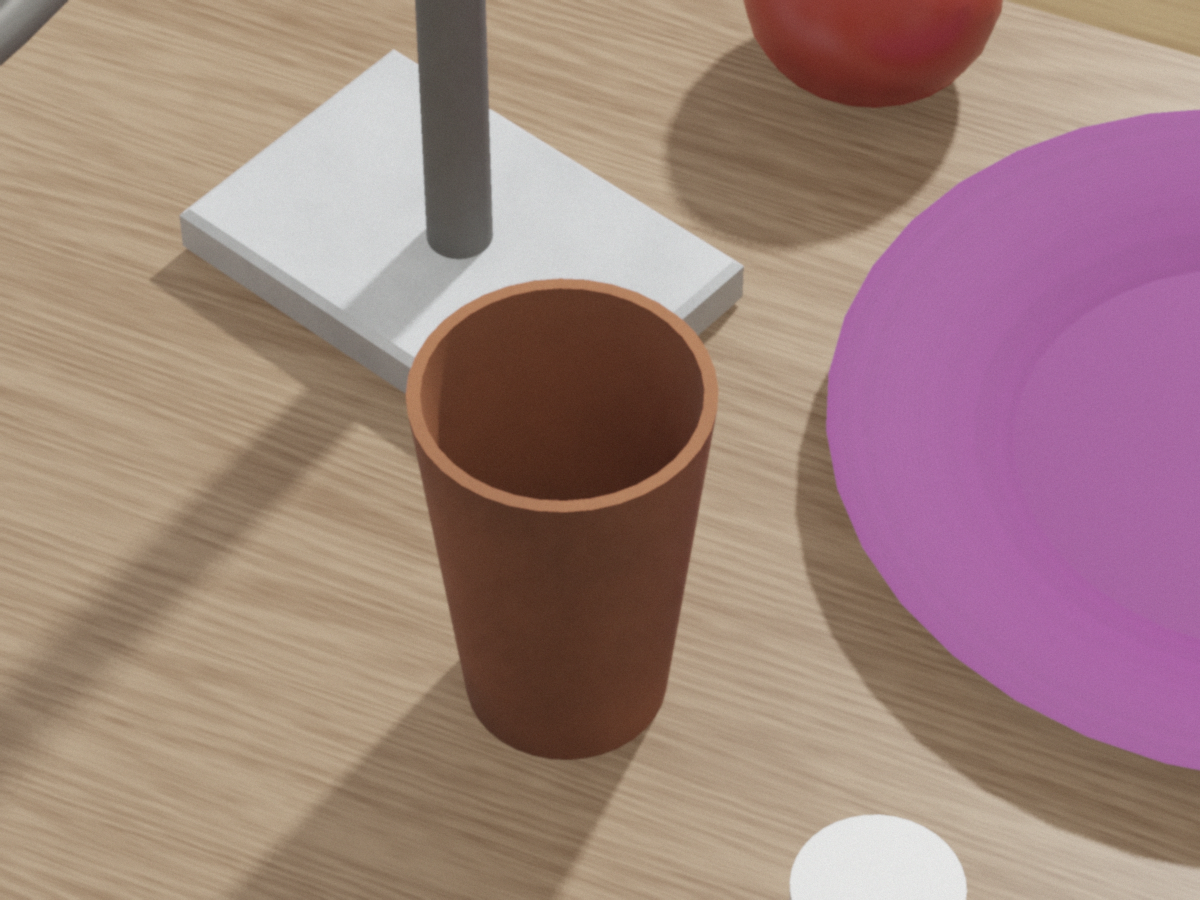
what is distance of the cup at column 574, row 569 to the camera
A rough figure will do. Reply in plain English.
Looks like 35 inches.
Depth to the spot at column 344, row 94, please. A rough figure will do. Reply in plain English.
About 42 inches.
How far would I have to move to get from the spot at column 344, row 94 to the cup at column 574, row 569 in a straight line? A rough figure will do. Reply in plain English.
Straight line: 9 inches.
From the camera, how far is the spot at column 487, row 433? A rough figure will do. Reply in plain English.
Somewhere near 37 inches.
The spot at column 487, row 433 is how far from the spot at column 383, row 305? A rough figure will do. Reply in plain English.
That's roughly 4 inches.
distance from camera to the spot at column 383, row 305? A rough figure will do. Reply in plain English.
Around 41 inches.
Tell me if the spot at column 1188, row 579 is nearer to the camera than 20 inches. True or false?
False
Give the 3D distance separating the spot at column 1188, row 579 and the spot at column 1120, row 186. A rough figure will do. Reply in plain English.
roughly 5 inches
